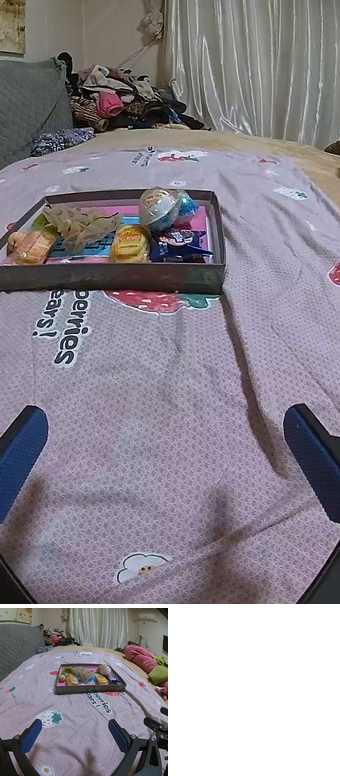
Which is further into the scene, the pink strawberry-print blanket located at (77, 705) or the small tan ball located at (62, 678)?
the small tan ball

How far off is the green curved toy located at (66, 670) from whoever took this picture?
41.9 centimeters

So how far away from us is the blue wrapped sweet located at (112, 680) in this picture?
34.8 centimeters

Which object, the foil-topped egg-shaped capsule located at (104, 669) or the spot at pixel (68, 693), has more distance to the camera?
the foil-topped egg-shaped capsule located at (104, 669)

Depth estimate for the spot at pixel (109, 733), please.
17.2 centimeters

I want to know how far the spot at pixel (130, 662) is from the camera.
81.1 centimeters

